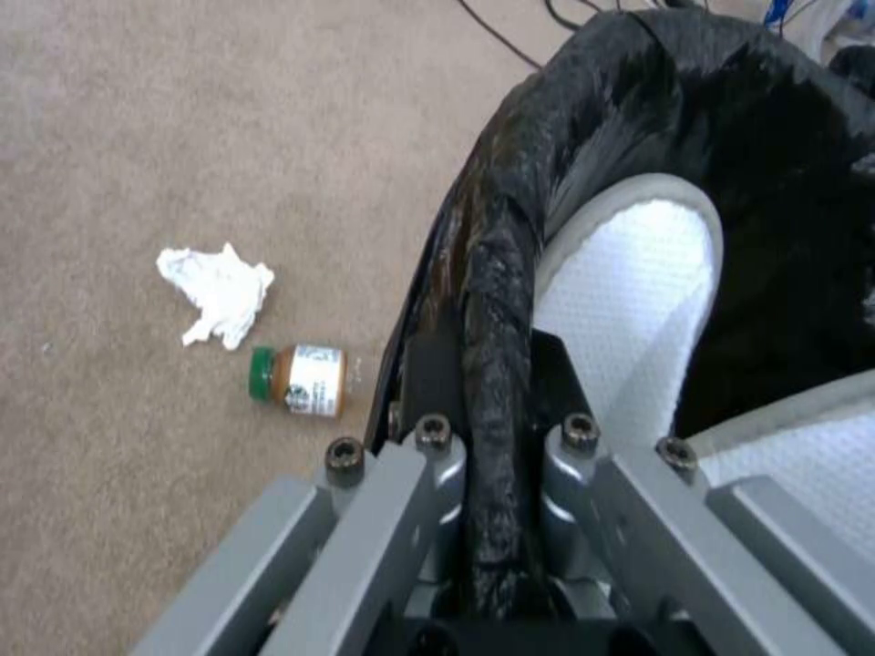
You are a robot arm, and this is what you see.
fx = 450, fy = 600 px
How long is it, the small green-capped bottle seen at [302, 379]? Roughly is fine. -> ~9 centimetres
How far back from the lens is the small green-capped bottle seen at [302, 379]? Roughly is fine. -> ~43 centimetres
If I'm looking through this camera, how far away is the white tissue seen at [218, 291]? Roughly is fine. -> ~48 centimetres
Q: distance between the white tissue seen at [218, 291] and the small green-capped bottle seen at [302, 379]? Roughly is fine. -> ~13 centimetres
